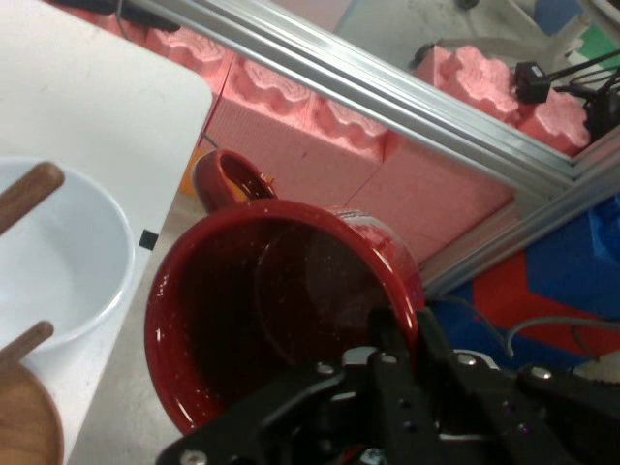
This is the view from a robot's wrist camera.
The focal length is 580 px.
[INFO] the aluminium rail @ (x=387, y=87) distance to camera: 84.2 centimeters
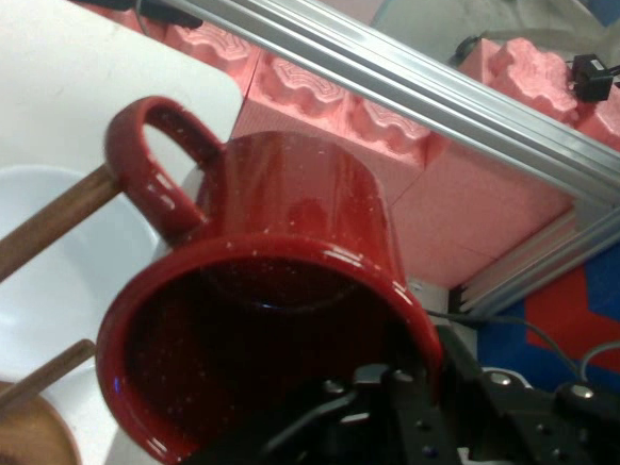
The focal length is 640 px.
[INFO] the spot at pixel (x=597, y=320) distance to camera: 103.6 centimeters
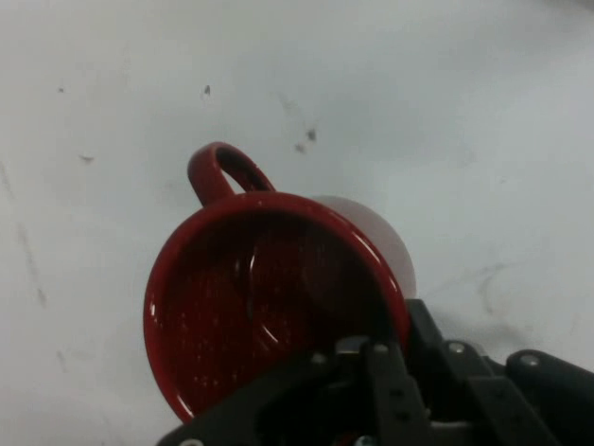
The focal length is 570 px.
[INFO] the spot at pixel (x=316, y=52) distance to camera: 38.0 centimeters
